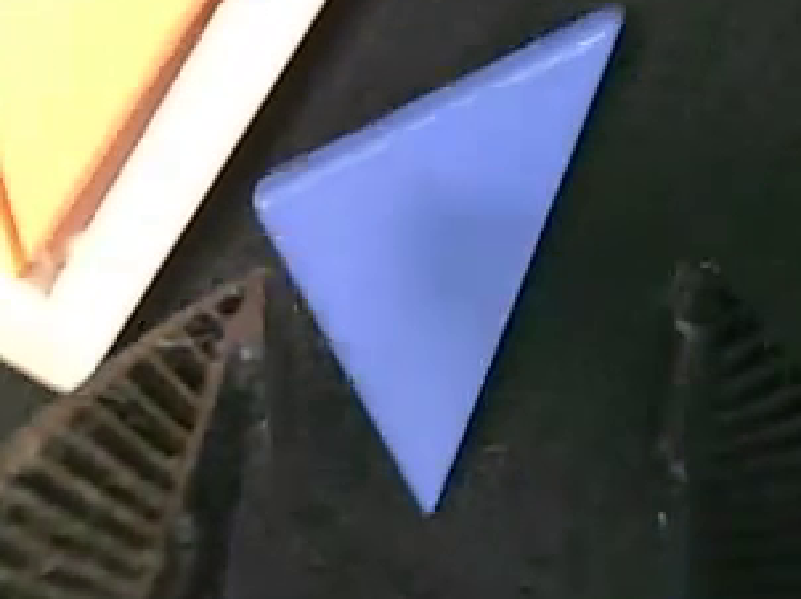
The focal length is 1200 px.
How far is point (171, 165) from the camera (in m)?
0.15
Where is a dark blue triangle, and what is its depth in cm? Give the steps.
Pixel: (407, 223)
Endpoints: (282, 167), (530, 262)
Apparent size = sqrt((530 - 282)**2 + (262 - 167)**2) = 266 px
True size ~ 3.3 cm
Distance from the camera = focal length * true size / apparent size = 1200 * 3.3 / 266 = 14.9 cm
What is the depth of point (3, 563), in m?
0.09
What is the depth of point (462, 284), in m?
0.15
